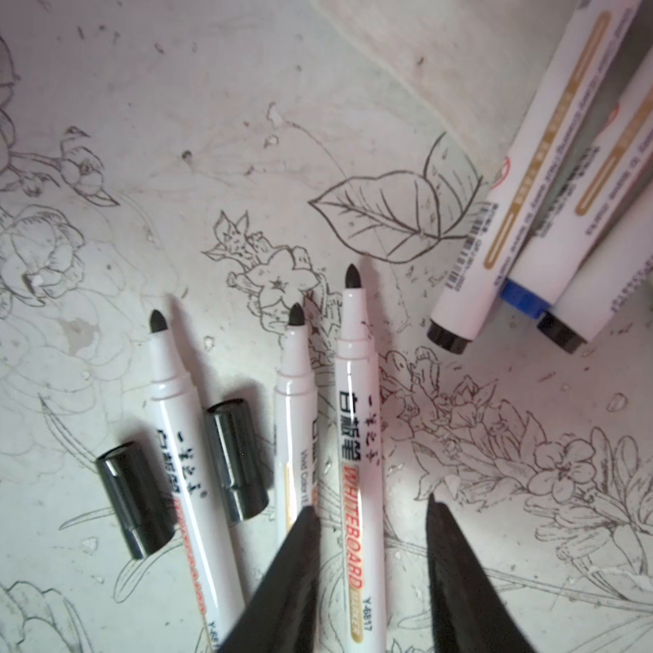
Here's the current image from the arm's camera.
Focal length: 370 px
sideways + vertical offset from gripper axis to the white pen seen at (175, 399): Left by 62 millimeters, then up by 16 millimeters.
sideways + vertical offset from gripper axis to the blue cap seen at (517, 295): Right by 38 millimeters, then up by 49 millimeters.
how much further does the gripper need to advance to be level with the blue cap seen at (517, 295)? 29 millimeters.
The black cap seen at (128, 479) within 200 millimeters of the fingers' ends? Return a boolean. True
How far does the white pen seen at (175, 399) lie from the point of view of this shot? 115 millimeters.
